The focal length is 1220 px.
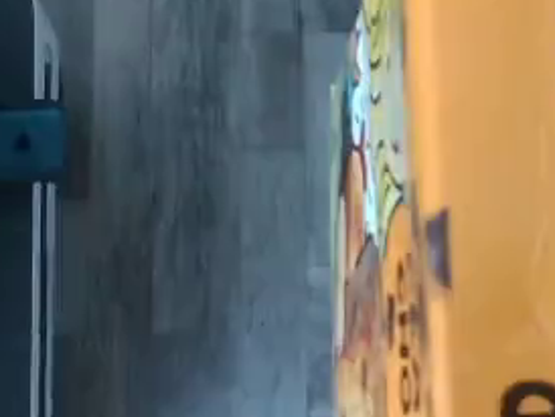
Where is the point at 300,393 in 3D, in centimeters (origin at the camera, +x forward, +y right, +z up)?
(98.4, 1.9, -14.9)

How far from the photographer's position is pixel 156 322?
3.233 ft

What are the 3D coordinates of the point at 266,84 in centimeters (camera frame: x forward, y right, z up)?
(100.8, -0.9, 10.3)

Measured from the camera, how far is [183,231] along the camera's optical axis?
0.99 m

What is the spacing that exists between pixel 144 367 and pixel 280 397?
0.11 m

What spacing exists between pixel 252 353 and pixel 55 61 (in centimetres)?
34.5

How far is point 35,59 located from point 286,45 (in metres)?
0.37

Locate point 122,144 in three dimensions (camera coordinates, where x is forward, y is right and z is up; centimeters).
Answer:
(99.9, -12.6, 5.2)

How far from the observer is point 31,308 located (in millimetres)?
662

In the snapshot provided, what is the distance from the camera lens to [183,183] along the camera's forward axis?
997 mm

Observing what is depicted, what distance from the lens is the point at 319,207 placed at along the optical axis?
100.0 centimetres

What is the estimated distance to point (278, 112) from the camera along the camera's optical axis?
100.6cm

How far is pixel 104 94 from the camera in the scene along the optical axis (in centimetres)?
100.2

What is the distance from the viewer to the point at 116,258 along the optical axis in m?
0.99

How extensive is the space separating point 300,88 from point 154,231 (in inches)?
6.63

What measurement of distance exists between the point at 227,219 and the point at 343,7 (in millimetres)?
203

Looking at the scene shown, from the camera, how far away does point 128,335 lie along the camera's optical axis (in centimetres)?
98.4

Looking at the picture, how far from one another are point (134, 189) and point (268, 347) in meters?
0.17
